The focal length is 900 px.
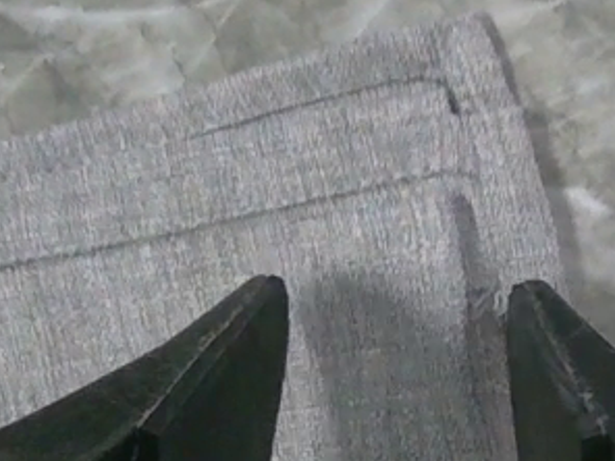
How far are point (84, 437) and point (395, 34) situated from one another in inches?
4.10

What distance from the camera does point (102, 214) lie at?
176mm

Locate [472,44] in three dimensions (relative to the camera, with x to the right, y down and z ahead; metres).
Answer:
(0.031, -0.034, 0.162)

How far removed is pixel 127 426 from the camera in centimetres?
8.9

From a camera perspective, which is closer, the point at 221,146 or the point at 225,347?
the point at 225,347

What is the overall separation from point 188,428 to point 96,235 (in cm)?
8.4

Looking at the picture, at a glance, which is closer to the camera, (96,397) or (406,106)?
(96,397)

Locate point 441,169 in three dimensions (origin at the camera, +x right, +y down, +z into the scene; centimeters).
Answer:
(2.4, -1.1, 16.1)

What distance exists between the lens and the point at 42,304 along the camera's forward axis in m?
0.18

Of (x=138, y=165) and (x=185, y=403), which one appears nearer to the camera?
(x=185, y=403)

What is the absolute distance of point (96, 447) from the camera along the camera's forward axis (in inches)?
3.28

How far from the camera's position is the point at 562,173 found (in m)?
0.16

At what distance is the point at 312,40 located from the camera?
173mm

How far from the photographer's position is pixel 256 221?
0.552ft

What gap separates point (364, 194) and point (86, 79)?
2.42 inches

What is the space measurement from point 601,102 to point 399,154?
1.52 inches

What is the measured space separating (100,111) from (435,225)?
7.0 cm

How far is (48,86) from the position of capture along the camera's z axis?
18.5cm

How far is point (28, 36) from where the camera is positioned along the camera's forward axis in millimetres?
186

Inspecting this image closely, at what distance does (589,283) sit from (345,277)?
0.144 ft

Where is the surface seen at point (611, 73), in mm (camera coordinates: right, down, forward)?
(56, -29, 160)
